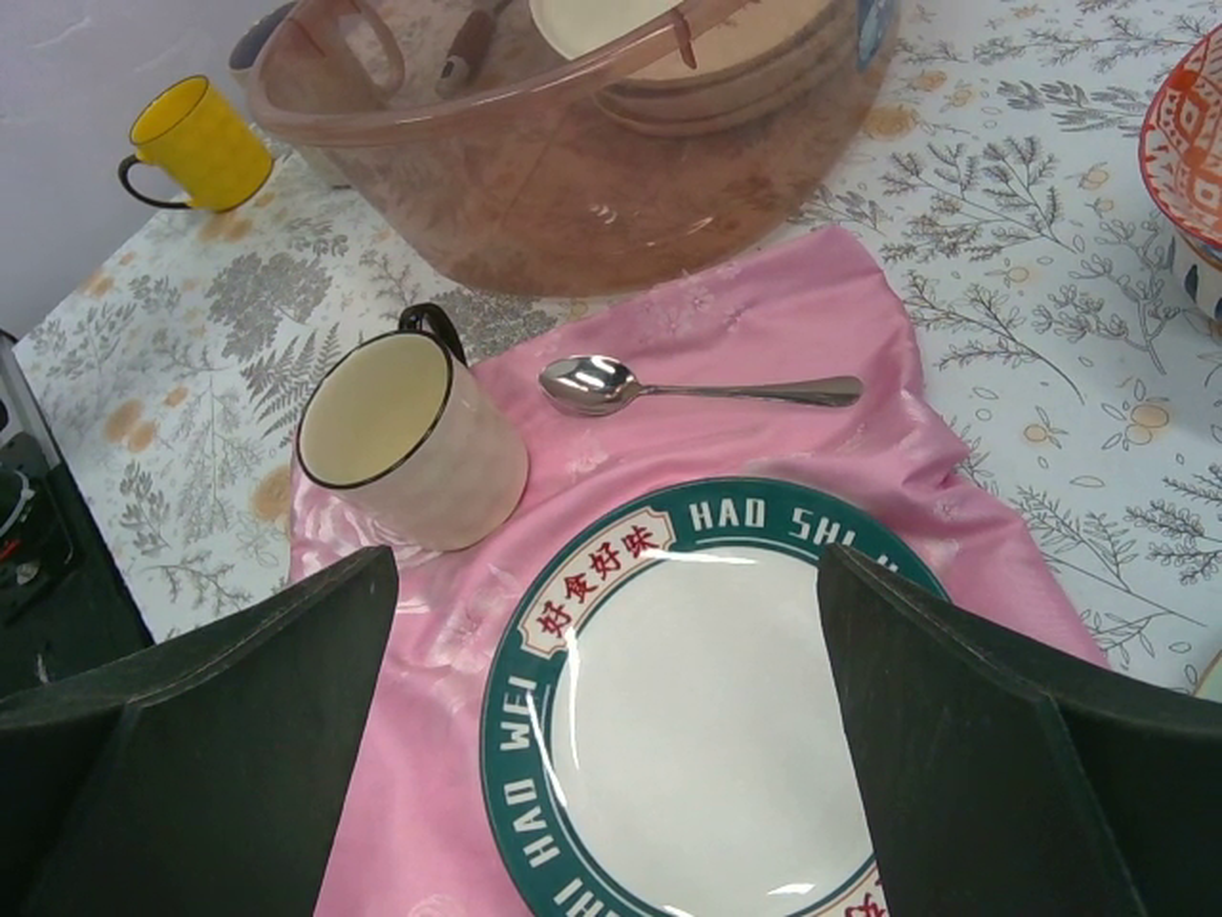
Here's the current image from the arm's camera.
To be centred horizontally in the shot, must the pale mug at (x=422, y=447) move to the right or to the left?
right
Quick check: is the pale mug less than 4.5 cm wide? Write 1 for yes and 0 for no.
0
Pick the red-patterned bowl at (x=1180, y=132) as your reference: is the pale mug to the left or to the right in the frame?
left
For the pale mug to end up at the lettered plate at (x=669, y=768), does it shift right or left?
right
